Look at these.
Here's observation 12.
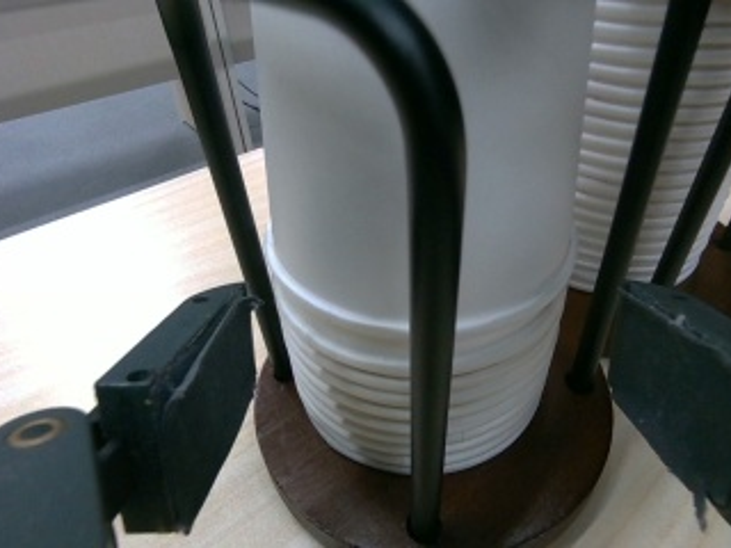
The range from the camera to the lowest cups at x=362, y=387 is 10.9 cm.
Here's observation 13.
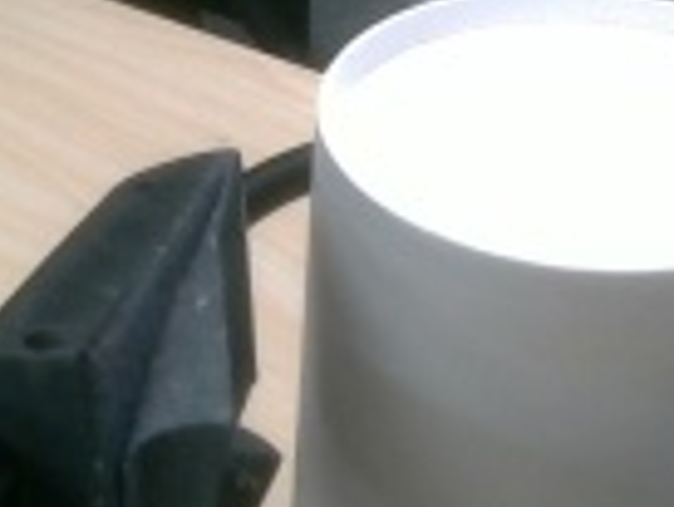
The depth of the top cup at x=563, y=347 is 10.3 cm.
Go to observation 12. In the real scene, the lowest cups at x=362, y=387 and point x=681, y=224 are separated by 10.1 cm, point to point.
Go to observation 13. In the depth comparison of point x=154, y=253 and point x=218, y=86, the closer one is point x=154, y=253.
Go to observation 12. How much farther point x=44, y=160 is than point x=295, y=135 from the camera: 162.2 cm.
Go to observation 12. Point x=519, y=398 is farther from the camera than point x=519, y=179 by 3.4 cm.
